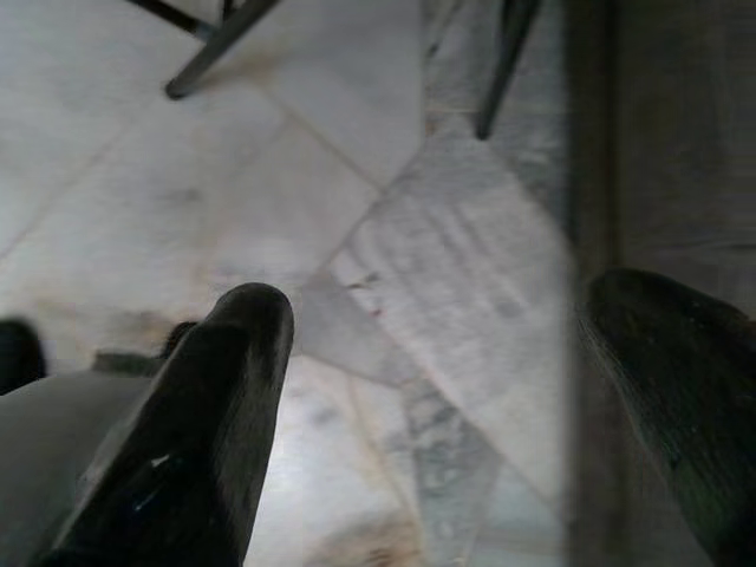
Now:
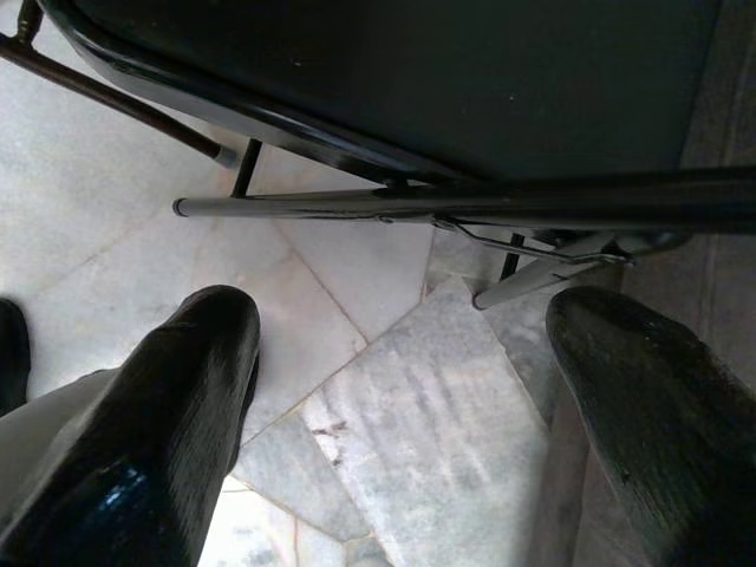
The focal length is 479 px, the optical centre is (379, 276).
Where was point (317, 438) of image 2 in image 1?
[352, 293]
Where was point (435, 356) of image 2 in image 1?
[450, 194]
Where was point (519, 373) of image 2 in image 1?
[535, 197]
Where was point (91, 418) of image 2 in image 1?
on the gripper
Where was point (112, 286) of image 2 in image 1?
[122, 182]
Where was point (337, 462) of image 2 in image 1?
[376, 313]
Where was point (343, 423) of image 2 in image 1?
[374, 274]
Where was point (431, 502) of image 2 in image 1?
[475, 336]
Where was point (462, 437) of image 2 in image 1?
[492, 268]
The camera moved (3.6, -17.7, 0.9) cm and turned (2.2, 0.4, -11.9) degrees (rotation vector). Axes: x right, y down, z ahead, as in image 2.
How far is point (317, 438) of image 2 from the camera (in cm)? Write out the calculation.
Same point in image 1: (352, 293)
Lens distortion: small
Without the rotation = (352, 293) rotated by (-2.2, -0.4, 11.9) degrees = (344, 305)
Disparity in y = 305 − 438 = -133 px
Pixels from centre = 305 − 276 = 29 px
Depth = (focal length × move down − pixels from centre × move ahead) / disparity = (479 × (-17.7) − 29 × 0.9) / (-133) = (-8478.3 − 26.1) / (-133) = -8504.4 / (-133) = 63.9 cm
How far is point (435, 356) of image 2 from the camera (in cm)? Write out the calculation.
Same point in image 1: (450, 194)
Lens distortion: small
Without the rotation = (450, 194) rotated by (-2.2, -0.4, 11.9) degrees = (460, 229)
Disparity in y = 229 − 356 = -127 px
Pixels from centre = 229 − 276 = -47 px
Depth = (focal length × move down − pixels from centre × move ahead) / disparity = (479 × (-17.7) − (-47) × 0.9) / (-127) = (-8478.3 − (-42.3)) / (-127) = -8436 / (-127) = 66.4 cm
